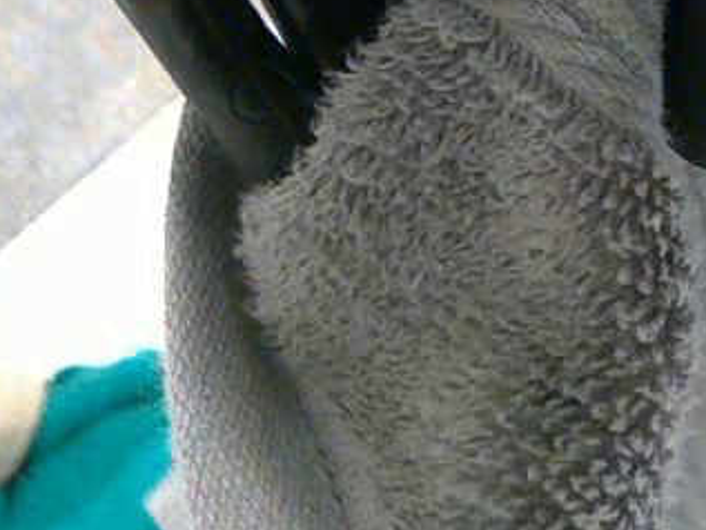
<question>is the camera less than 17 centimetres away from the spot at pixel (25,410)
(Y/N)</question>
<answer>N</answer>
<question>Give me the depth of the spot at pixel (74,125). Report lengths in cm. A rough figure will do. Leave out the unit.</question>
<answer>66</answer>
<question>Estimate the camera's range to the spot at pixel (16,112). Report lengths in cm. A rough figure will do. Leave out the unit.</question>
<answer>64</answer>
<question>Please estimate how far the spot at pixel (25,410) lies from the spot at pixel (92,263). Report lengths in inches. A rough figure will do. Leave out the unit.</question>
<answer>6</answer>
